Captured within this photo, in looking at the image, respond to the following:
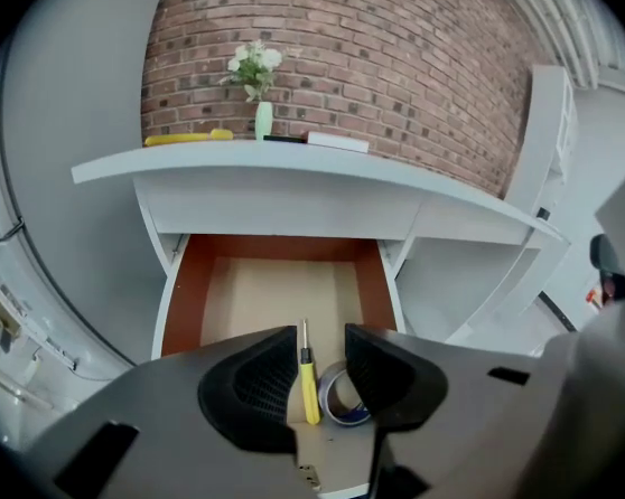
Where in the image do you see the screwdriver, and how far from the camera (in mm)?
(308,379), 200 mm

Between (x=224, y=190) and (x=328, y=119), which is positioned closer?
(x=224, y=190)

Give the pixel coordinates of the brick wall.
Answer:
(414, 77)

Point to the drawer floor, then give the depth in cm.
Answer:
(280, 291), 28.1 cm

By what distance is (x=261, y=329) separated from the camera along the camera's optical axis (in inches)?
9.62

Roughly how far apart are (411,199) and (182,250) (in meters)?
0.283

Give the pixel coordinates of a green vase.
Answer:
[263, 121]

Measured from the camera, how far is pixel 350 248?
11.64 inches

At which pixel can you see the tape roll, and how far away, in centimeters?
[344, 399], 19.0 centimeters

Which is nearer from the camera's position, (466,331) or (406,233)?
(406,233)

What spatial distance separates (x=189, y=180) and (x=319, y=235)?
139 millimetres

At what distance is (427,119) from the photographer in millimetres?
542

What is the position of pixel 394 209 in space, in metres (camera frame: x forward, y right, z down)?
(0.171, 0.090, -0.044)

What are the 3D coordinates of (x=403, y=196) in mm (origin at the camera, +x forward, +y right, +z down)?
(161, 97, -57)

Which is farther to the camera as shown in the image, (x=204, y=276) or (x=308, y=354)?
(x=204, y=276)

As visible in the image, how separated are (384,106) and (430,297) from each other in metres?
0.816

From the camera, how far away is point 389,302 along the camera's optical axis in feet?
0.664

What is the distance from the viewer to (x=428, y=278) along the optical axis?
2.153 ft

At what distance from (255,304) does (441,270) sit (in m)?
0.683

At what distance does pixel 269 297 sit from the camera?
273 millimetres

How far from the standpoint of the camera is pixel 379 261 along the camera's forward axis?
235mm

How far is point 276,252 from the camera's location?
29.6 cm
